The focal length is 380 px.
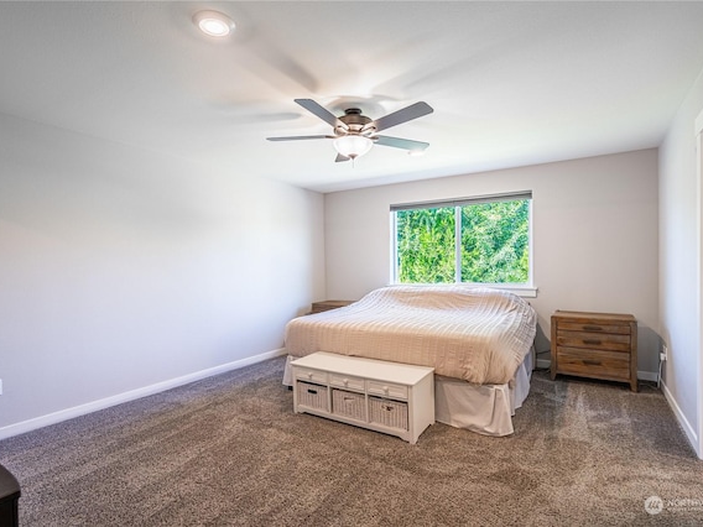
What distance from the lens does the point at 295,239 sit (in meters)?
5.21

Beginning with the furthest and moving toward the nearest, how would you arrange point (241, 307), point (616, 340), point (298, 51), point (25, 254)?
1. point (241, 307)
2. point (616, 340)
3. point (25, 254)
4. point (298, 51)

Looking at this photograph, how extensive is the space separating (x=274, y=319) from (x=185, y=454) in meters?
2.53

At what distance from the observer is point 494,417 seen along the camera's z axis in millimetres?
2603

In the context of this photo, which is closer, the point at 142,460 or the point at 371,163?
the point at 142,460

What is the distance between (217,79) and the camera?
2190 millimetres

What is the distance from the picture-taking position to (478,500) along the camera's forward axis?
189 centimetres

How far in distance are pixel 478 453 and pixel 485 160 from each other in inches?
115

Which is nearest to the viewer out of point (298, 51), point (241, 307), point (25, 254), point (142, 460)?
point (298, 51)

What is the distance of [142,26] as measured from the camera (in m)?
1.70

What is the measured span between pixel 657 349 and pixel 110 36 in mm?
4935

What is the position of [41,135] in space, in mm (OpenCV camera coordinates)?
(-2345, -969, 2785)

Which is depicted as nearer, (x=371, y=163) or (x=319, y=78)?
(x=319, y=78)

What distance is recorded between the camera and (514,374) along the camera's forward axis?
273 centimetres

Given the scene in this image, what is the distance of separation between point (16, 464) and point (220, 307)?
2.13 meters

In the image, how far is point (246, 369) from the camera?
4.24 meters

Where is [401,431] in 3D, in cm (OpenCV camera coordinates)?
(33, 111, 251)

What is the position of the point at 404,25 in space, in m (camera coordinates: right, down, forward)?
(0.24, -1.09, 1.73)

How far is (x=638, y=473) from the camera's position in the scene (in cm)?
211

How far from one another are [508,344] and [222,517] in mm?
2111

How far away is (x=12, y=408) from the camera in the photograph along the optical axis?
2.63m

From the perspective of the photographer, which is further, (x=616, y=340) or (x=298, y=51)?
(x=616, y=340)

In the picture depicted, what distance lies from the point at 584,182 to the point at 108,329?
484 centimetres
